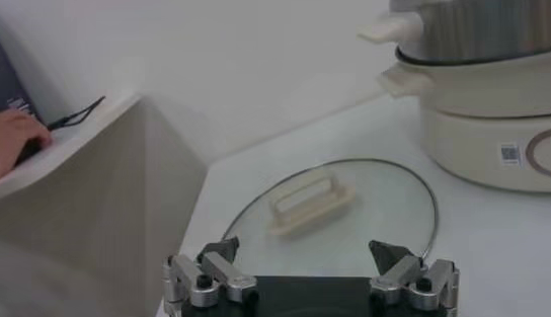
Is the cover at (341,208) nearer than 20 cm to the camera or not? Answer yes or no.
No

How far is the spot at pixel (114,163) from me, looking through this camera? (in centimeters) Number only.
77.2

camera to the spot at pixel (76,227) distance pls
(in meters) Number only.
0.850

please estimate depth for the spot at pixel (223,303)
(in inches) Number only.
5.5

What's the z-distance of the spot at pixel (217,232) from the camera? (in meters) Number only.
0.509

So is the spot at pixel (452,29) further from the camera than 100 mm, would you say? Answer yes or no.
Yes

